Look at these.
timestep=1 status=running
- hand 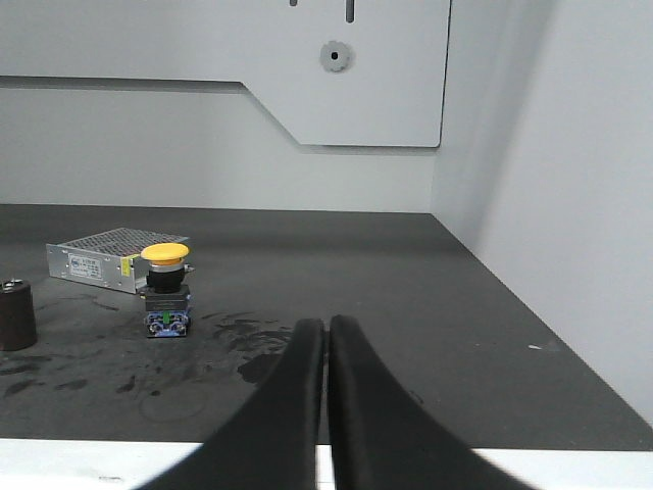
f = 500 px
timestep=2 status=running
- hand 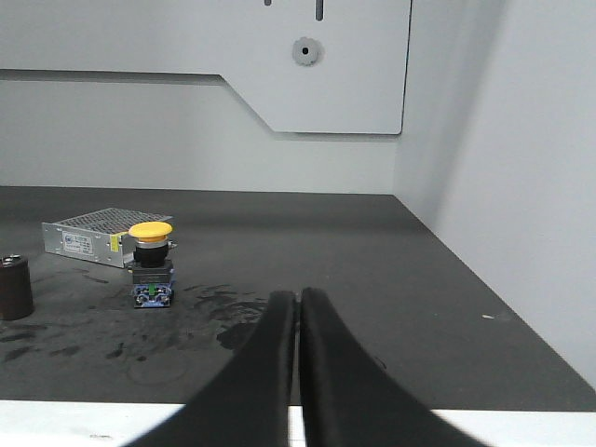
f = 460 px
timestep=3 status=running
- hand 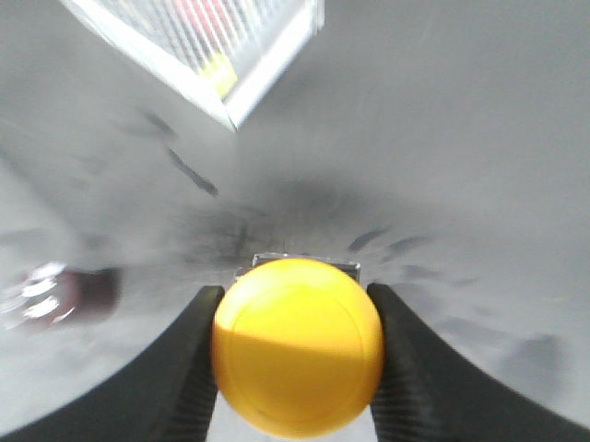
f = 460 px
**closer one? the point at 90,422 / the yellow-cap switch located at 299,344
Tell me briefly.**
The point at 90,422 is the nearer one.

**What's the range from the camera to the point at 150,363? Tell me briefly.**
8 cm, roughly.

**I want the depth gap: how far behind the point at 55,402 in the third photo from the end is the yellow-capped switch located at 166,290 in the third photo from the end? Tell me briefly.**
I'd say 9 cm.

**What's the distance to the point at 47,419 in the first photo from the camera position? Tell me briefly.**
Approximately 33 cm.

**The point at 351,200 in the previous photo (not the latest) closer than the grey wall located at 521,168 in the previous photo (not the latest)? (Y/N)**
N

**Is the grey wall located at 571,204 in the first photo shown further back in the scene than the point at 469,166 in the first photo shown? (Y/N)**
N

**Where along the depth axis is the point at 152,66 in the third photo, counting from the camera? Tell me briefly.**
About 29 cm from the camera.

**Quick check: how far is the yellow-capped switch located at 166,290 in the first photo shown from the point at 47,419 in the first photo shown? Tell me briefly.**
roughly 14 cm

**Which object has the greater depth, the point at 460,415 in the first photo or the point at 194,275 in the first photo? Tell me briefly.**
the point at 194,275 in the first photo

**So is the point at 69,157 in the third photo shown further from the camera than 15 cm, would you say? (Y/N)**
Y

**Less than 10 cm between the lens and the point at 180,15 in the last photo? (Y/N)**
N

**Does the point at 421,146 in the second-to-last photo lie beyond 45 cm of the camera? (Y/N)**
Y

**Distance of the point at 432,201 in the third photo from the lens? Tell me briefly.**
It's about 28 cm away.

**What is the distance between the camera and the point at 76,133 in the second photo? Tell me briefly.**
It's about 97 cm away.

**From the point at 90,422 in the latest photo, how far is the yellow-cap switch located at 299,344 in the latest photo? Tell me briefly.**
It comes to 4 cm.

